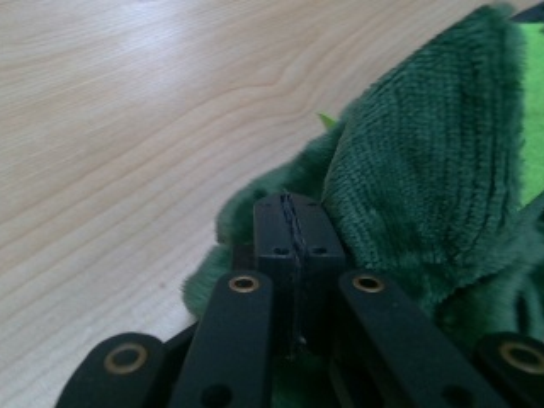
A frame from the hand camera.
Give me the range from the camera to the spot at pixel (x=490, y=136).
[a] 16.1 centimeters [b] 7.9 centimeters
b
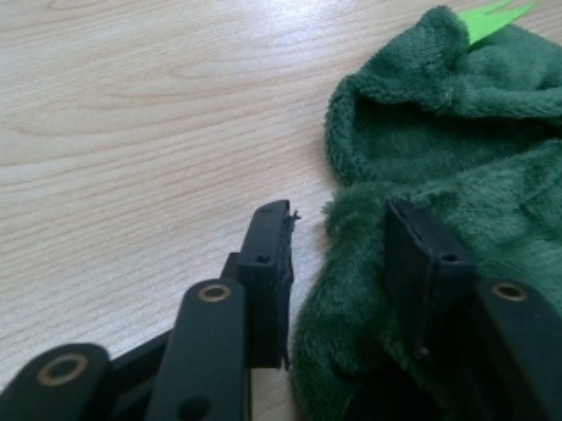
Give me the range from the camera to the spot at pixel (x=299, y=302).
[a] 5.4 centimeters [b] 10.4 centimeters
b
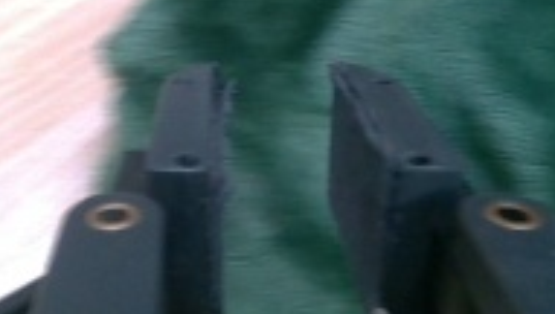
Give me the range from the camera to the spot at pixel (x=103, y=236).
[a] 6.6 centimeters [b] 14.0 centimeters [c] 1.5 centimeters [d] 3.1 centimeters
a
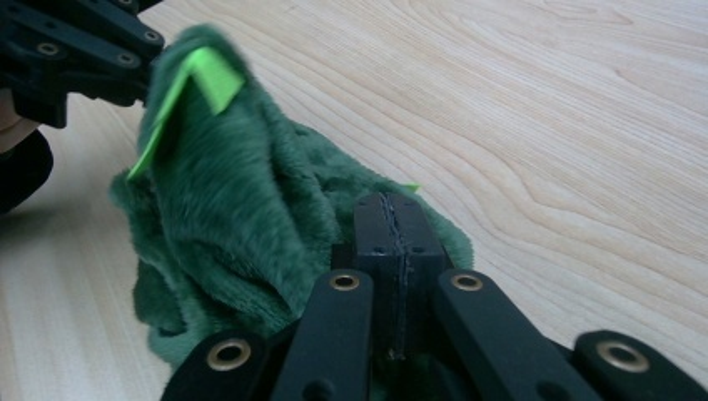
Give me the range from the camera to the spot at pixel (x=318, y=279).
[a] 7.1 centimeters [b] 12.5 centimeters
a
